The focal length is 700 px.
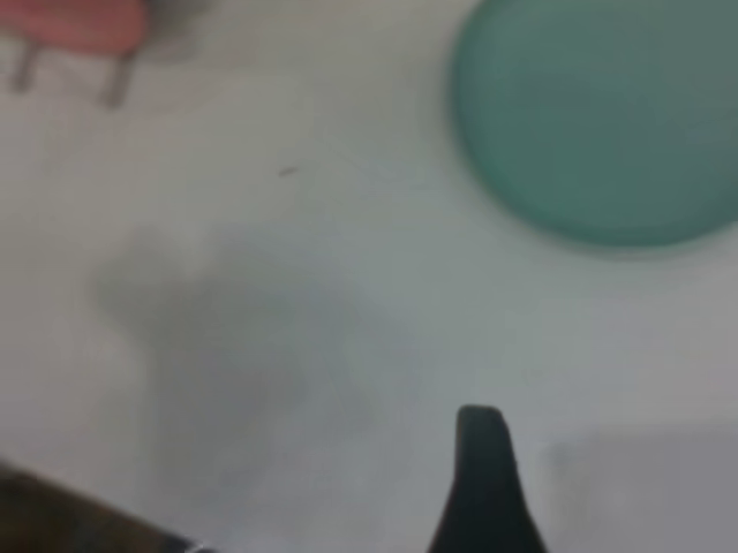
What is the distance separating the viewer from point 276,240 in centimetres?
46.2

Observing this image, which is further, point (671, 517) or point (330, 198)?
point (330, 198)

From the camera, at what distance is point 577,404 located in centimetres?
39.0

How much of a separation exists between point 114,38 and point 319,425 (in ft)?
1.03

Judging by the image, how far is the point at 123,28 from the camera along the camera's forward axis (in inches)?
19.60

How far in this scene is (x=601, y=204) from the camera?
409 mm

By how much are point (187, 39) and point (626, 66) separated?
30.7 cm

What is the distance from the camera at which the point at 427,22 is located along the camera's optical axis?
1.555ft

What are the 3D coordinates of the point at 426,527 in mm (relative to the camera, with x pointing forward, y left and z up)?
(395, -35, -137)

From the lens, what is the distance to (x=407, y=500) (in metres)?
0.40

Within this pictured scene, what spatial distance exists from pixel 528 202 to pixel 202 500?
0.883 feet

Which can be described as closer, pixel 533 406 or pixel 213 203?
pixel 533 406

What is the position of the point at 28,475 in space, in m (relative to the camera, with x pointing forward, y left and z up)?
(0.467, 0.220, -0.127)

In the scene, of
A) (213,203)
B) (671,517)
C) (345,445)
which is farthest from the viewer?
(213,203)

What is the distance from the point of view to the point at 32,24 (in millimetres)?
526

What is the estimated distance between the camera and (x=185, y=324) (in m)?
0.47

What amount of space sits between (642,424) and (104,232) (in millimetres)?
370

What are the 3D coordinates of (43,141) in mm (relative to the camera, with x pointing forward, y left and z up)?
(530, 239, 106)

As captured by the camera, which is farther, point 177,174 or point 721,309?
point 177,174

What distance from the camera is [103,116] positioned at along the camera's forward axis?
52.2cm

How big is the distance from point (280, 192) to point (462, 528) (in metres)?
0.40

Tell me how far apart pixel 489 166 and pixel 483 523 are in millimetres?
363

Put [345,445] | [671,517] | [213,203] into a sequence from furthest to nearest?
[213,203]
[345,445]
[671,517]
